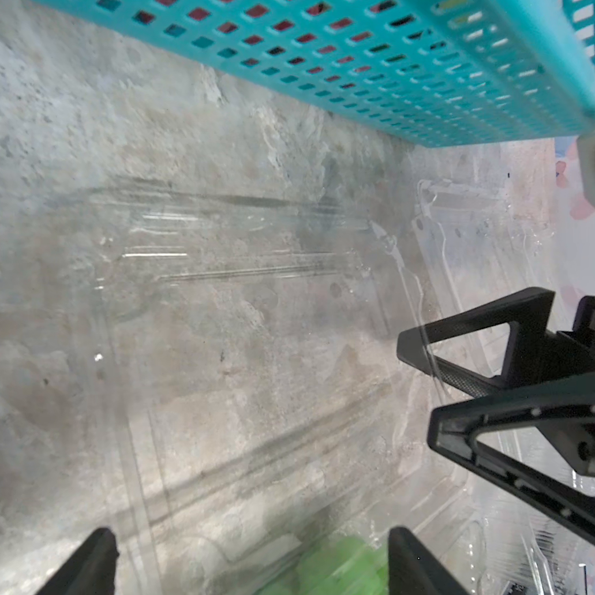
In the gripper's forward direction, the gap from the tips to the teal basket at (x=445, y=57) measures 9 centimetres.
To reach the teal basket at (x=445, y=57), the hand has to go right.
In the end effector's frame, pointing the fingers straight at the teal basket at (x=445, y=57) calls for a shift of 6 centimetres to the right and 10 centimetres up.
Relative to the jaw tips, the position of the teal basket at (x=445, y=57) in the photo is higher.
